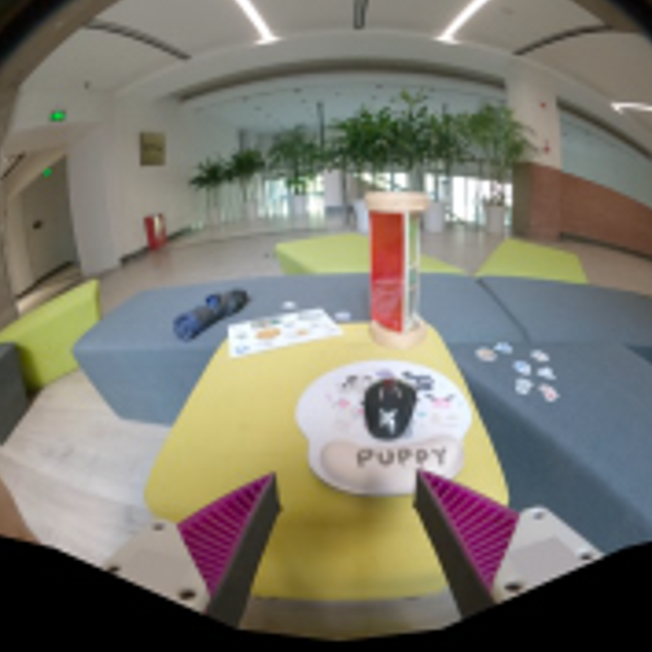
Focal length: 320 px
Give the range difference of the spot at pixel 314,263 relative to the spot at pixel 296,499. 0.94m
If I'm looking through this camera, how far away is the spot at pixel 539,388? 0.46m
Tell me the distance between the spot at pixel 314,263 and the spot at pixel 167,130. 5.78m
For my depth test, please say which of the spot at pixel 167,130 and the spot at pixel 572,399 is the farther object. The spot at pixel 167,130
By what amount is the spot at pixel 226,208 deeper than the spot at pixel 68,318? 4.84m
What is the distance between the spot at pixel 296,499 and the spot at pixel 226,208, measured point to point? 6.68m
